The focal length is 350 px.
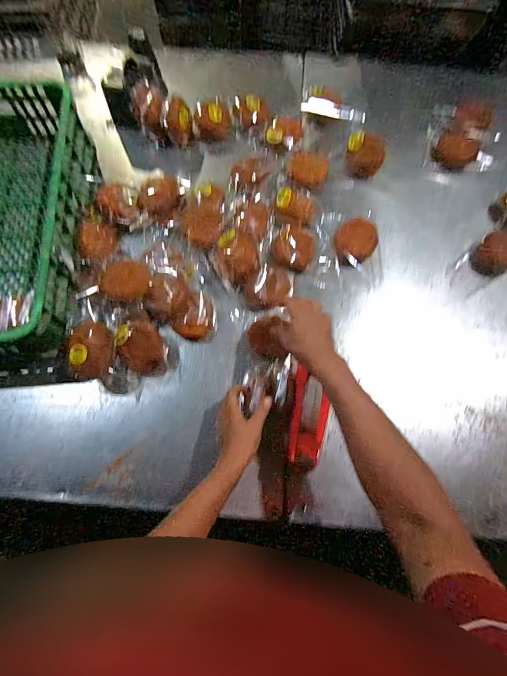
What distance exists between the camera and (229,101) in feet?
2.976

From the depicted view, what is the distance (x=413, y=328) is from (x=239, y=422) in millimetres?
426

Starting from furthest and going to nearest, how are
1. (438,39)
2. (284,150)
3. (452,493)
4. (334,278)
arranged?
(438,39)
(284,150)
(334,278)
(452,493)

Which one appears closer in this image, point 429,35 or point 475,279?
point 475,279

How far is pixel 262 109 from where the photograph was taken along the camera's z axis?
88.6cm

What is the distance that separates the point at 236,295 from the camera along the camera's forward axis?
72.9 cm

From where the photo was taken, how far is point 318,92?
0.948 metres

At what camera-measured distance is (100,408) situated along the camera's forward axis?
699 mm

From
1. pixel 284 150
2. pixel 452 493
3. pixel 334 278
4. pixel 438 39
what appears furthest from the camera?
pixel 438 39

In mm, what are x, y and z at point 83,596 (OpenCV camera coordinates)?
(-241, 367, 498)

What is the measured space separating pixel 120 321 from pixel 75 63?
83.4cm

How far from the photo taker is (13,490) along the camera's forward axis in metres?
0.663

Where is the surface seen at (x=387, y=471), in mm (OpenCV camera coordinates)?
(172, 171, 449)

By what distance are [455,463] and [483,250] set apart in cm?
46.0

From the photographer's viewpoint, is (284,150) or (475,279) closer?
(475,279)

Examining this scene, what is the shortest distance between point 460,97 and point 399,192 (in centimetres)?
33.4

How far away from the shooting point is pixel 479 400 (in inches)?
27.08

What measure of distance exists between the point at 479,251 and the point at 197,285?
2.039 feet

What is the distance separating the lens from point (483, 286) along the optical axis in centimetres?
77.3

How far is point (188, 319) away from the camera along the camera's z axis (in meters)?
0.721

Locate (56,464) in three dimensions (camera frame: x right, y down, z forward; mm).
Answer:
(-378, 243, 675)

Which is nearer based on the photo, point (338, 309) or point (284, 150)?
point (338, 309)

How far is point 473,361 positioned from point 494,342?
7.0 cm
